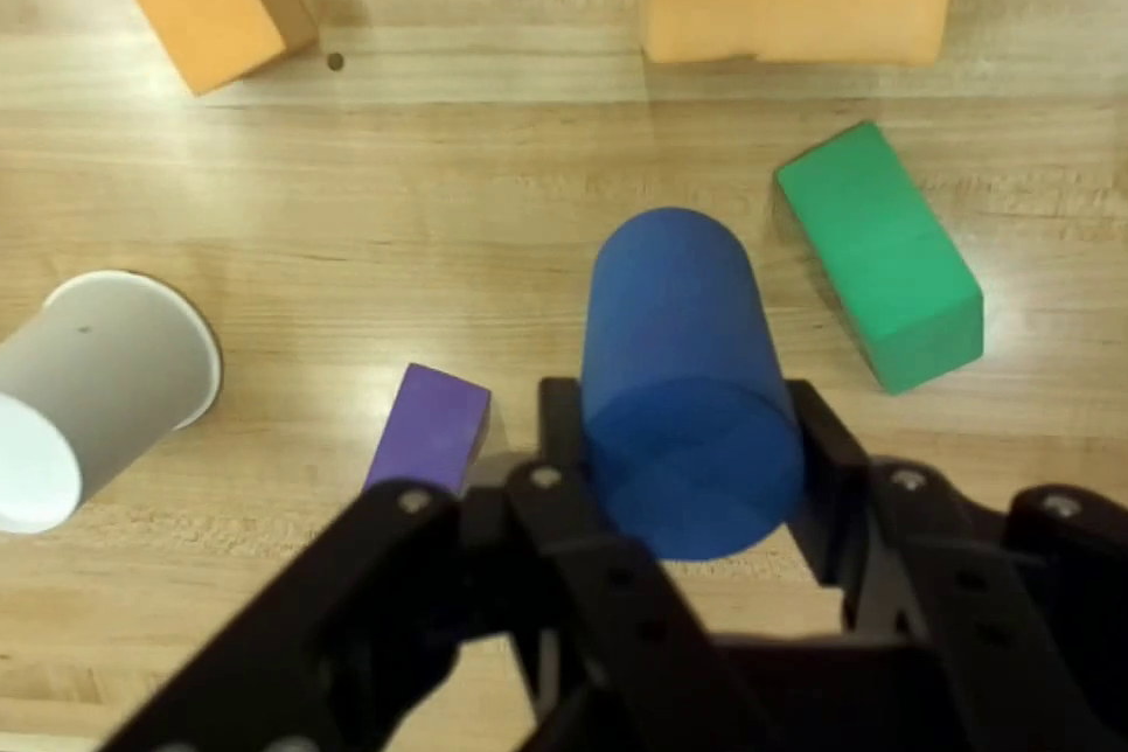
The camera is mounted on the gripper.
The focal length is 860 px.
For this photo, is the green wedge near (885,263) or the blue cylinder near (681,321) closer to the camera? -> blue cylinder
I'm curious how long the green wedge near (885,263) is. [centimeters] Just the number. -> 9.7
